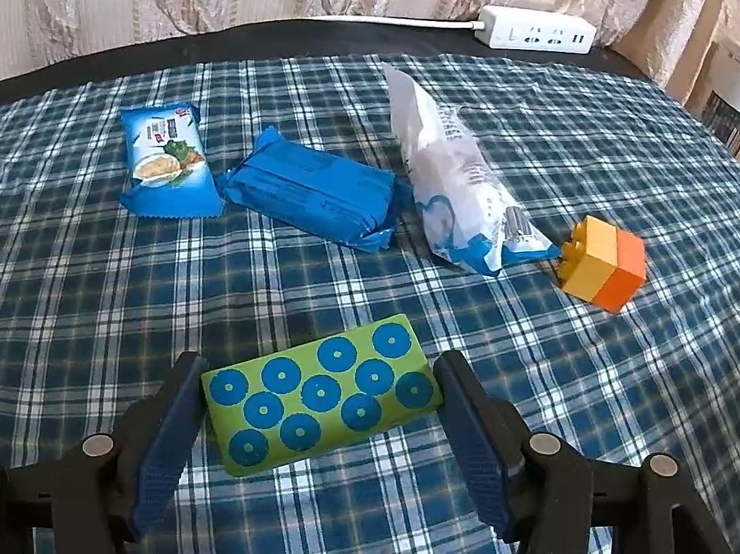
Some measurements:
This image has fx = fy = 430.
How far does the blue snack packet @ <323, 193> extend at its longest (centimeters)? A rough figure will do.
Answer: 9 centimeters
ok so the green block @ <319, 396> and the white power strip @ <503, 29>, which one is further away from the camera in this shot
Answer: the white power strip
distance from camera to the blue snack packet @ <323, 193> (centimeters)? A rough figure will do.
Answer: 21 centimeters
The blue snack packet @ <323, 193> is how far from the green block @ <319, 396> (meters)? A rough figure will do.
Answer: 0.13 meters
